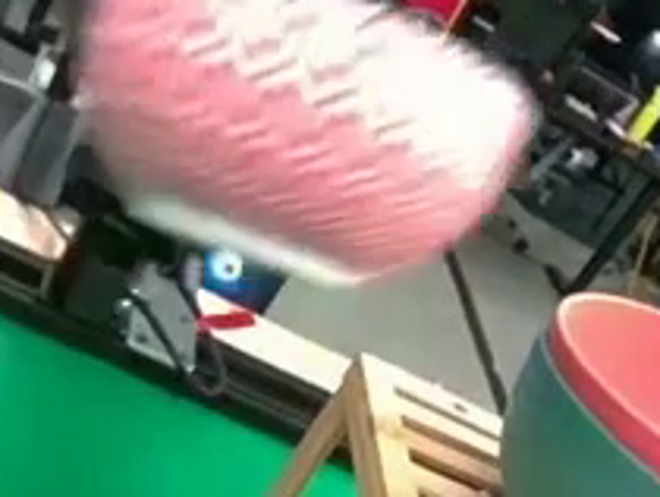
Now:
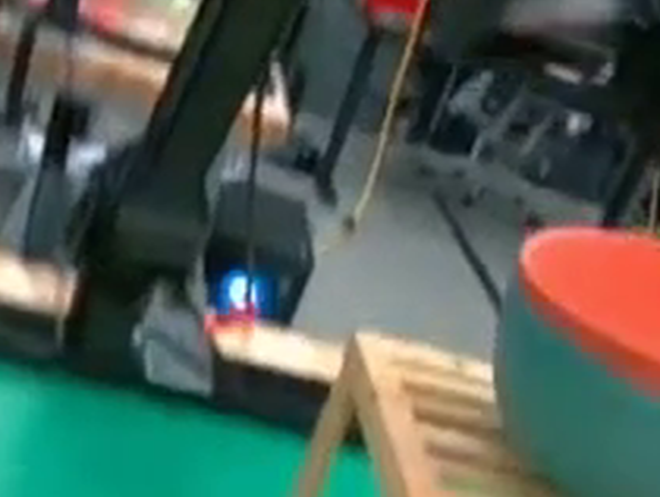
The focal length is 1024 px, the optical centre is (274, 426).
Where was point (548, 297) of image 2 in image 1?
[578, 361]
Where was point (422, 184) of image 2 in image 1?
hidden
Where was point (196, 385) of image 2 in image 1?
[177, 366]
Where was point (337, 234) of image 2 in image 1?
hidden
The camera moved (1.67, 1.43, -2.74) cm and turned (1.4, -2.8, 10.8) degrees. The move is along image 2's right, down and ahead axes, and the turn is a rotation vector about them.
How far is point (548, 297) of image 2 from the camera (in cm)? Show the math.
In image 1: (578, 361)
Lens distortion: small
Without the rotation = (578, 361) rotated by (-1.4, 2.8, -10.8) degrees = (617, 324)
Shift in x = 617 - 548 = 69 px
Pixels from centre = 617 - 274 = 343 px
Depth = (focal length * move right - pixels from centre * move ahead) / shift = (1024 * 1.67 - 343 * (-2.74)) / 69 = (1710.08 - (-939.82)) / 69 = 2649.9 / 69 = 38.4 cm
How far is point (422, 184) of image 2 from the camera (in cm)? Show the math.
In image 1: hidden, so can't triangulate
Depth ~ 519.6 cm
